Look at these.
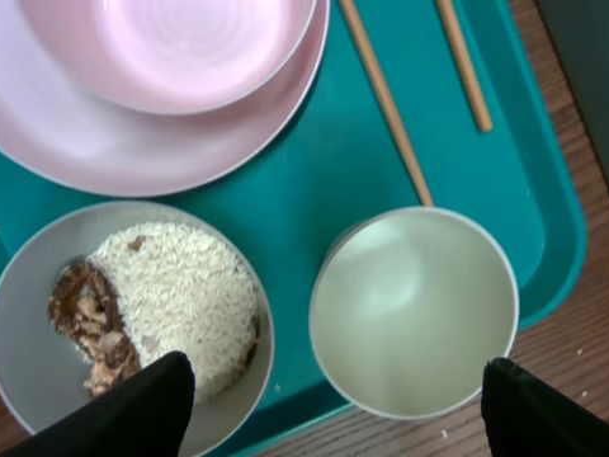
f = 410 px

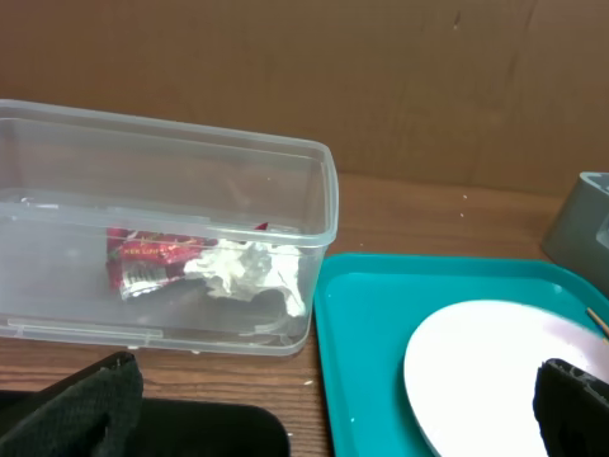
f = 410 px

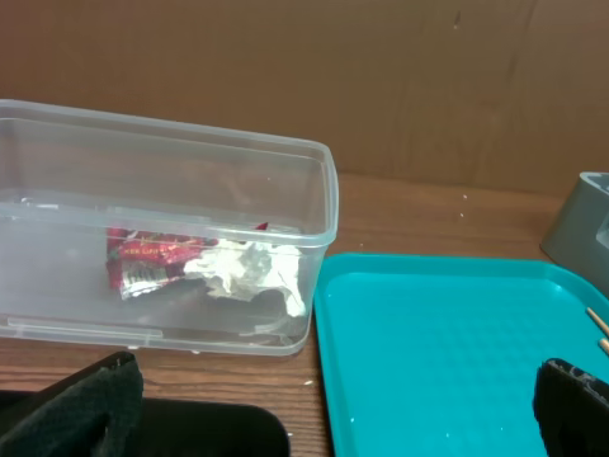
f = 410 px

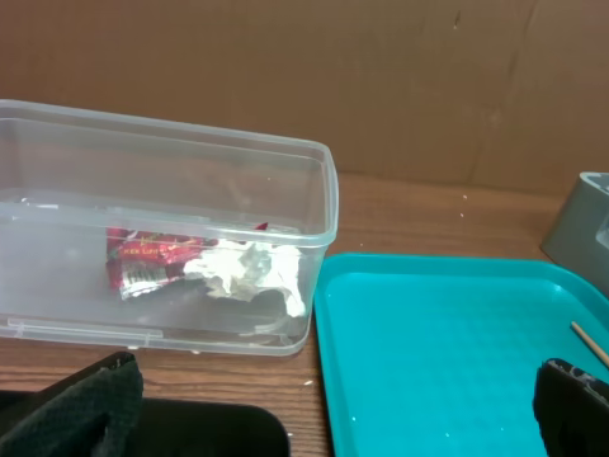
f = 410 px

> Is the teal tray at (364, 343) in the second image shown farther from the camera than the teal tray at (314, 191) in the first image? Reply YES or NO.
YES
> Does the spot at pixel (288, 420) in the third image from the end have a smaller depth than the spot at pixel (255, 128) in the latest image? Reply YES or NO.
YES
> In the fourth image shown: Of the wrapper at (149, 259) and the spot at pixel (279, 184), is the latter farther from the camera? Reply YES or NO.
YES
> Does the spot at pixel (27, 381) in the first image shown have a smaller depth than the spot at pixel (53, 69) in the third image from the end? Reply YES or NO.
YES
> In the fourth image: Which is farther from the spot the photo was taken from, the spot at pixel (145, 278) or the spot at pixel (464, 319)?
spot at pixel (464, 319)
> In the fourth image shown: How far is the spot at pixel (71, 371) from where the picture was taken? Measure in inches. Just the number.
11.0
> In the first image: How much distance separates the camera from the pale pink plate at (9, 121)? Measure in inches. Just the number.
7.9
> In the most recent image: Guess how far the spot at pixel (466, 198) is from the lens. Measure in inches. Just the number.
23.7
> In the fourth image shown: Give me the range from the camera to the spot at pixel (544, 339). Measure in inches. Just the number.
13.9
